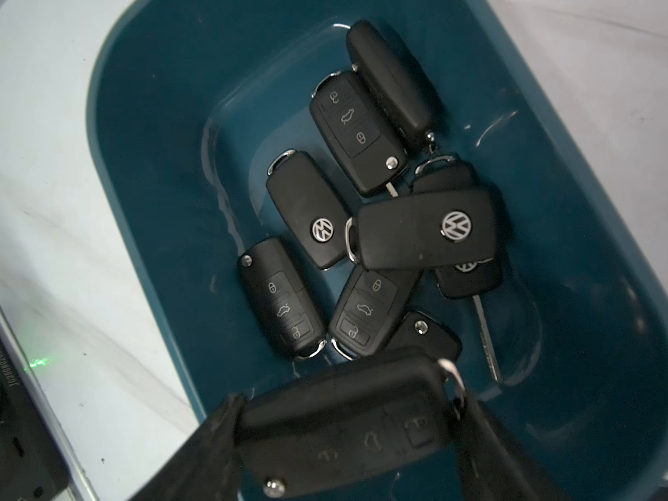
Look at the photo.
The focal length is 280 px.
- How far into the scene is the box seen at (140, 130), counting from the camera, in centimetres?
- 15.1 centimetres
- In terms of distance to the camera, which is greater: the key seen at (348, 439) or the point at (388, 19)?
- The point at (388, 19)
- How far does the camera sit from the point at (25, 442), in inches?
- 8.8 inches
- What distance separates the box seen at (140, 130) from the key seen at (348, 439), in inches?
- 6.5 inches
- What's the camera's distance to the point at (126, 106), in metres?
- 0.144 metres
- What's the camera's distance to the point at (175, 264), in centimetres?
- 13.6 centimetres
